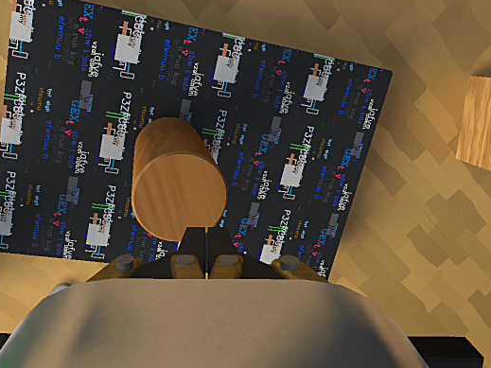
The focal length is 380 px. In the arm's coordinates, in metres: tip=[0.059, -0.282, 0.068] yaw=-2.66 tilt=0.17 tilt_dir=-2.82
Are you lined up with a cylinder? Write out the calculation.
Cylinder: at (175, 181)
Going straight down, the gripper lands at: (195, 218)
Gap right in the picture ≈ -0.007 m
Gap up in the picture ≈ 0.016 m
Picture right, in the arm's axes = (cos(yaw), sin(yaw)) = (cos(-2.66), sin(-2.66)) = (-0.886, -0.463)
Picture up, in the arm's axes = (-sin(yaw), cos(yaw)) = (0.463, -0.886)
Move = gap right × picture right + gap up × picture up = -0.007 × (-0.886, -0.463) + 0.016 × (0.463, -0.886) = (0.014, -0.011) m
Target = tip + move = (0.059, -0.282) + (0.014, -0.011) = (0.073, -0.293) m
Length of the move = √(0.014² + (-0.011)²) = 0.018 m
Lined up (within 0.02 m)? 0.018 < 0.02, so yes
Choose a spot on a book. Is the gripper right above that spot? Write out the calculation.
Book: at (202, 78)
Going straight down, the gripper lands at: (195, 218)
Gap right in the picture ≈ 0.015 m
Gap up in the picture ≈ 0.048 m
Picture right, in the arm's axes = (cos(yaw), sin(yaw)) = (cos(-2.66), sin(-2.66)) = (-0.886, -0.463)
Picture up, in the arm's axes = (-sin(yaw), cos(yaw)) = (0.463, -0.886)
Move = gap right × picture right + gap up × picture up = 0.015 × (-0.886, -0.463) + 0.048 × (0.463, -0.886) = (0.009, -0.049) m
Target = tip + move = (0.059, -0.282) + (0.009, -0.049) = (0.068, -0.331) m
Length of the move = √(0.009² + (-0.049)²) = 0.050 m
Lined up (within 0.02 m)? 0.050 ≥ 0.02, so no
